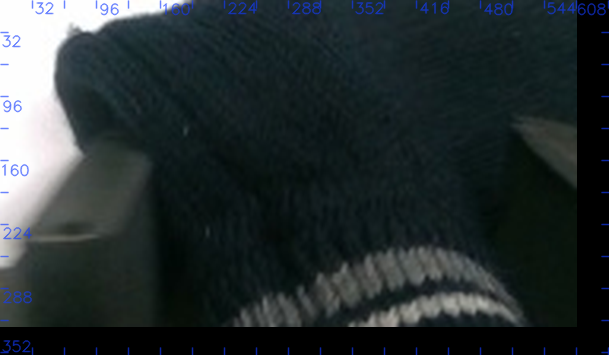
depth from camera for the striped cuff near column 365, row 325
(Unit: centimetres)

8.7 cm

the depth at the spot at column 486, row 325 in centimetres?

8.7 cm

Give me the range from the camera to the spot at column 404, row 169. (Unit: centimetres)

10.2 cm

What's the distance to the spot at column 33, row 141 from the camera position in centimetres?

11.3 cm

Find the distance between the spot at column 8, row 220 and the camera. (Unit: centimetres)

11.6 cm

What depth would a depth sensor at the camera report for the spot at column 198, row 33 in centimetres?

11.2 cm

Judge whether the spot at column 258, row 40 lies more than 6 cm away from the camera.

yes

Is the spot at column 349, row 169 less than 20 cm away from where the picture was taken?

yes

